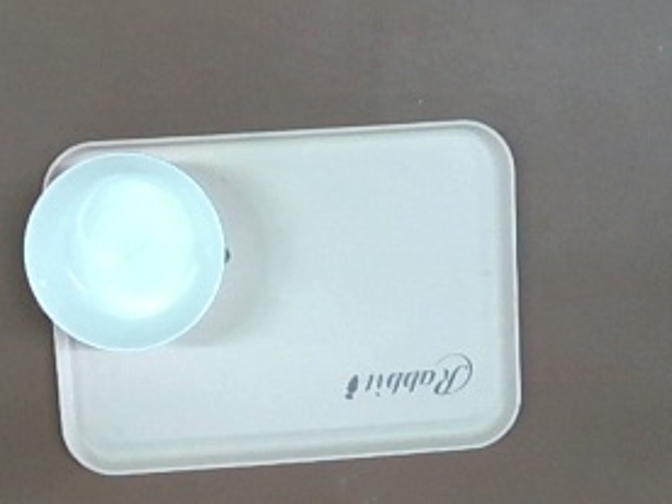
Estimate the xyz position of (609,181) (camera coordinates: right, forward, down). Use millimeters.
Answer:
(182, 652, -48)

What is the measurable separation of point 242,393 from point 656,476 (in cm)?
29.5

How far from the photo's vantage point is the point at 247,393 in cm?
63.1

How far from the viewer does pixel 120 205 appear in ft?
1.924

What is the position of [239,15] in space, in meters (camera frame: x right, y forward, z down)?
(-0.063, 0.602, -0.152)

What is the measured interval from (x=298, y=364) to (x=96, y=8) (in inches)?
10.52

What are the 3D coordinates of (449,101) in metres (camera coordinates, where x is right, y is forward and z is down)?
(0.073, 0.629, -0.099)

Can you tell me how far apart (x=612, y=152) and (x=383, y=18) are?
178mm

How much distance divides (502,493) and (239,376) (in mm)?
200

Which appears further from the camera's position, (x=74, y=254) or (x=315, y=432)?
(x=315, y=432)

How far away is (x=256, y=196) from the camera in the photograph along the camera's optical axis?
61.7cm

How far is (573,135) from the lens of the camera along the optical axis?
2.115ft

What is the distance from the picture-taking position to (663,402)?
676 millimetres

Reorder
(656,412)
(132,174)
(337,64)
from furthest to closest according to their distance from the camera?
(656,412) → (337,64) → (132,174)

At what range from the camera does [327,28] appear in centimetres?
61.2

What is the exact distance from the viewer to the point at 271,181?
61.7 centimetres

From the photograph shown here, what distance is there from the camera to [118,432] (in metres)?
0.621

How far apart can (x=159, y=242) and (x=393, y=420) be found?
19.9 centimetres

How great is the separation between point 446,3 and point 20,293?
0.337 metres

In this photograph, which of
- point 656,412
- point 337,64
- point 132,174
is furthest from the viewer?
point 656,412

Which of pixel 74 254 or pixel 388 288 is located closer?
pixel 74 254

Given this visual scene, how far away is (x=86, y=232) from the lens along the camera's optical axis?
1.920ft
